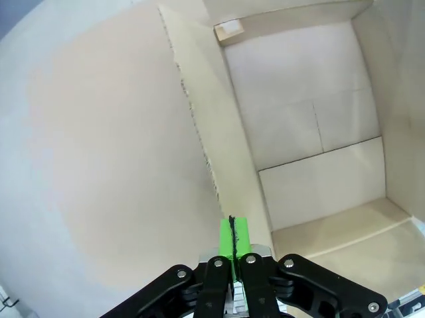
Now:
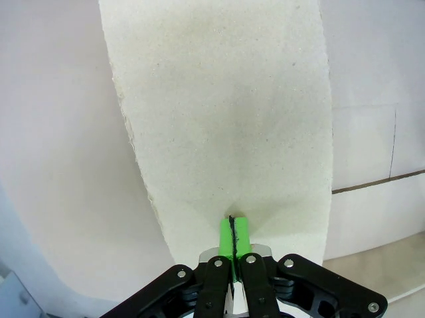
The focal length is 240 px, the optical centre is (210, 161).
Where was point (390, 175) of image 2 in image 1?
[323, 150]
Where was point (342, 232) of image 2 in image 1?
[298, 198]
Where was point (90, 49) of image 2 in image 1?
[124, 92]
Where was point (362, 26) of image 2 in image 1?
[276, 57]
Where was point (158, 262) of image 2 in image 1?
[168, 236]
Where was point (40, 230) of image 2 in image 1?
[80, 224]
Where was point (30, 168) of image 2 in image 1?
[78, 172]
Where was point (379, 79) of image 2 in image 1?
[294, 87]
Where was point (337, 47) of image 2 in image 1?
[261, 74]
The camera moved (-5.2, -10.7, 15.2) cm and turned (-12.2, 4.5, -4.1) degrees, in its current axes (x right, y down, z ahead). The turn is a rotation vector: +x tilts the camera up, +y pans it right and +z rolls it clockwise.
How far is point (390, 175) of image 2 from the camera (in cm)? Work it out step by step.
Same point in image 1: (323, 150)
Lens distortion: too large to triangulate
Estimated depth ≈ 23.7 cm
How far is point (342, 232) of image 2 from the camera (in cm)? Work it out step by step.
Same point in image 1: (298, 198)
Lens distortion: too large to triangulate
Estimated depth ≈ 27.6 cm
